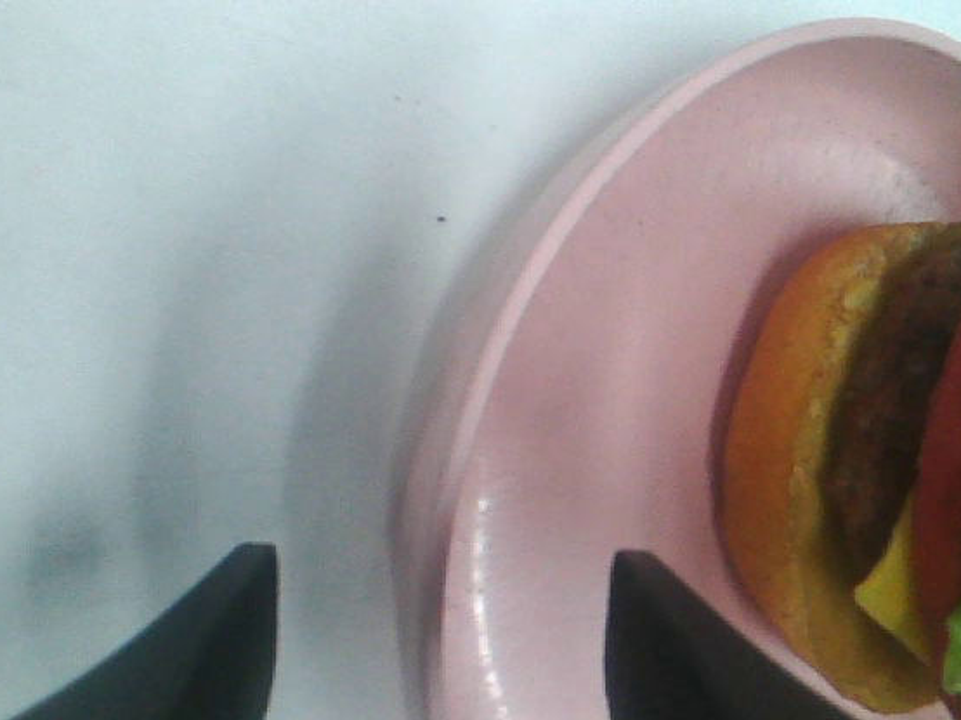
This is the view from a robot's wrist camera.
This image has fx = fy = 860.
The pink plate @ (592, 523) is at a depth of 16.3 centimeters.
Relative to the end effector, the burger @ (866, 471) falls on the right.
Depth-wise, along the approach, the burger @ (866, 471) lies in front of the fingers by 4.2 centimeters.
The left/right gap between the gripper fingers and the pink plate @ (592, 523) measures 2.7 centimeters right.
